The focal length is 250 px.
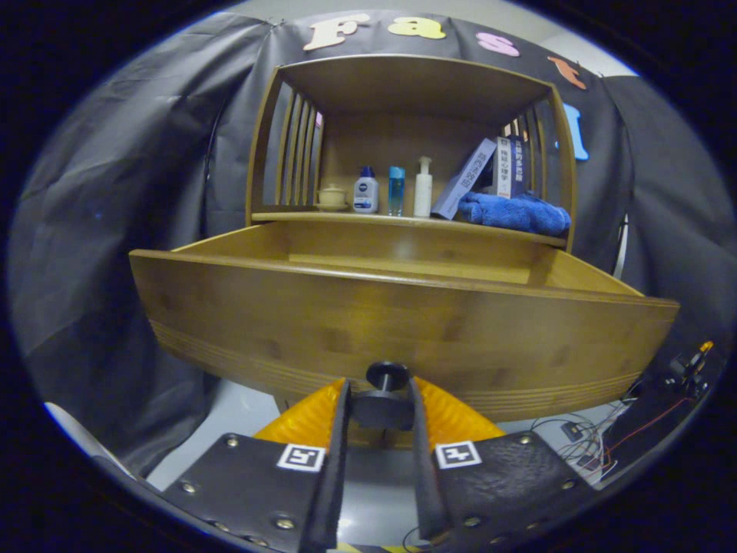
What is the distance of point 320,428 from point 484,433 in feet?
0.228

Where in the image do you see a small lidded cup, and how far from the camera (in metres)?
(331, 197), 0.623 metres

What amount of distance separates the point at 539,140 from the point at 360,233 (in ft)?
1.625

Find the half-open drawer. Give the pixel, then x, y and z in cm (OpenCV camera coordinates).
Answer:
(407, 331), at (2.3, 3.8, 14.6)

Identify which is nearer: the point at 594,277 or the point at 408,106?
the point at 594,277

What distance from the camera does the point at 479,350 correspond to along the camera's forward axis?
0.144 meters

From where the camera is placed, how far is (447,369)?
0.150 metres

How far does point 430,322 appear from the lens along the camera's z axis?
5.59 inches

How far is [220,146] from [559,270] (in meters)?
0.974

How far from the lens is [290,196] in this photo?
1.904 ft

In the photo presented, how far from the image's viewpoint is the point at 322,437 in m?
0.080

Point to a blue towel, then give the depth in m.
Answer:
(514, 212), 0.322 m

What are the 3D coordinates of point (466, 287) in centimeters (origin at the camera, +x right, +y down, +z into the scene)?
(5.4, 0.7, 13.2)

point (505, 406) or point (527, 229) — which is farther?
point (527, 229)

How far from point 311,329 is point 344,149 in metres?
0.704

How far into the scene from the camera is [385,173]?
2.229 feet

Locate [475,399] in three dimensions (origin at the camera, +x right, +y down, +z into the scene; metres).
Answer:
(0.079, 0.105, 0.154)

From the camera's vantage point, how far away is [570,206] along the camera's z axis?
1.016 feet

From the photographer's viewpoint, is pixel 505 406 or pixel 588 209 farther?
pixel 588 209

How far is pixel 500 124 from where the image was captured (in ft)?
1.588
